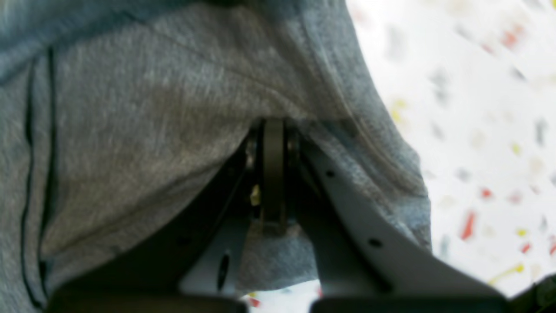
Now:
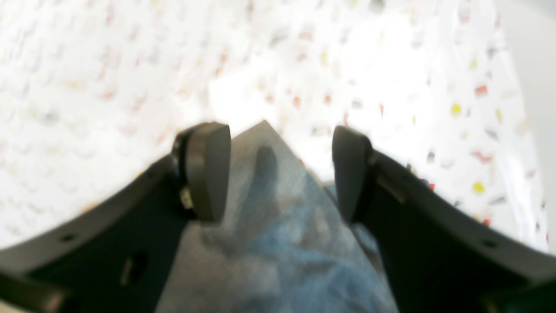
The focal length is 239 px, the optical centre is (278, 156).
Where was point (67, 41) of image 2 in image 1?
out of view
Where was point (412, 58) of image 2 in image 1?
out of view
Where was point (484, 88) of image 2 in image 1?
out of view
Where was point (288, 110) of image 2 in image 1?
out of view
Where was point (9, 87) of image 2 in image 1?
out of view
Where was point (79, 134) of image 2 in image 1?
out of view
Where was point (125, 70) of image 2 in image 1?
out of view
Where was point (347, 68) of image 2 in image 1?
out of view
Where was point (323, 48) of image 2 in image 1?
out of view
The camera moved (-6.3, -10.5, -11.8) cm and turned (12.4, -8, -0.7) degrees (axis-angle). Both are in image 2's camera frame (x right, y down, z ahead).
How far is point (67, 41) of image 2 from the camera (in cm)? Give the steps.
Same point in image 1: out of view, so can't triangulate
Depth: about 20.7 cm
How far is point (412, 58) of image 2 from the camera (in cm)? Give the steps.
Same point in image 1: out of view, so can't triangulate
Depth: about 20.4 cm
